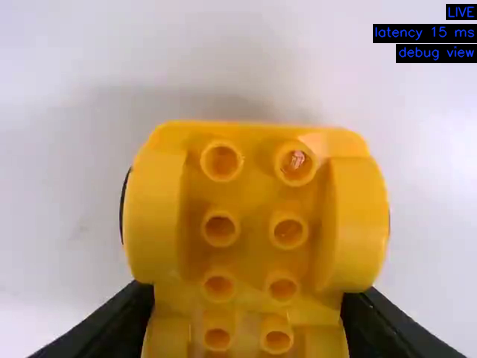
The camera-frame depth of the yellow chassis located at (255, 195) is 6.6 cm.
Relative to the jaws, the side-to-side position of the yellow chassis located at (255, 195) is 0.2 cm right.
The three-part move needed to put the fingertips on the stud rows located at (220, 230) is 0.6 cm left, 3.3 cm up and 1.4 cm back.
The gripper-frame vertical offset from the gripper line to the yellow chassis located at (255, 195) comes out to 4.1 cm up.
